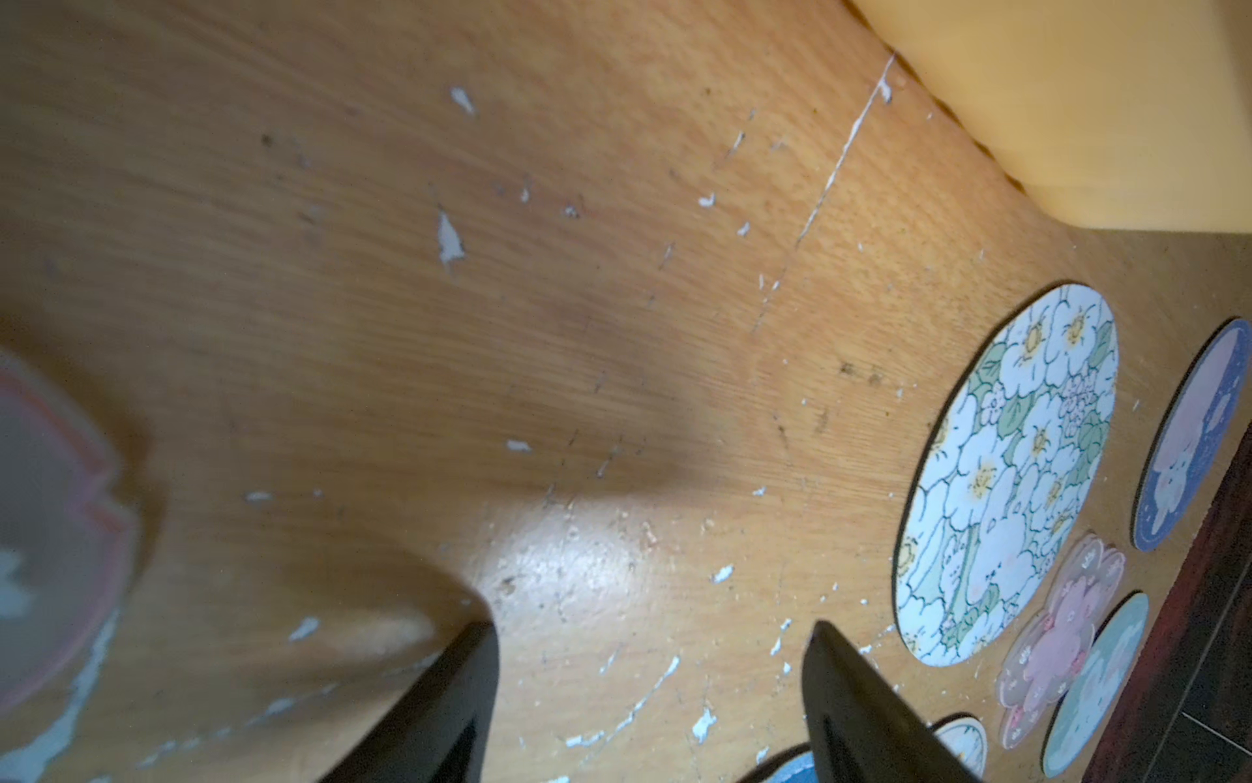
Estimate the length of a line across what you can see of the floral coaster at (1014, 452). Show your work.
Actual span ≈ 17.8 cm
Opposite edges: (930, 664), (1081, 286)
Span in pixels = √((1081 − 930)² + (664 − 286)²) = 407 px
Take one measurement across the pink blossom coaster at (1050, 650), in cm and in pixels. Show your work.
Actual span ≈ 14.8 cm
Opposite edges: (1001, 730), (1115, 549)
Span in pixels = √((1115 − 1001)² + (730 − 549)²) = 214 px
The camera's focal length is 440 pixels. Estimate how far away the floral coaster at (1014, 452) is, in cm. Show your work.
Distance from the camera = focal length × actual span ÷ span in pixels = 440 × 17.8 ÷ 407 = 19.2 cm
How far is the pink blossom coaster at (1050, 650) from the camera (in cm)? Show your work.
Distance from the camera = focal length × actual span ÷ span in pixels = 440 × 14.8 ÷ 214 = 30.4 cm
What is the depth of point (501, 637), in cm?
10.0
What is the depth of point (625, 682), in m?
0.12
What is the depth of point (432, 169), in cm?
7.2
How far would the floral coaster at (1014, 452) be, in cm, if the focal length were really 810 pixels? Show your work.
Distance from the camera = focal length × actual span ÷ span in pixels = 810 × 17.8 ÷ 407 = 35.4 cm
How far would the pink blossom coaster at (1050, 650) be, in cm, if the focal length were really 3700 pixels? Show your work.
Distance from the camera = focal length × actual span ÷ span in pixels = 3700 × 14.8 ÷ 214 = 255.9 cm
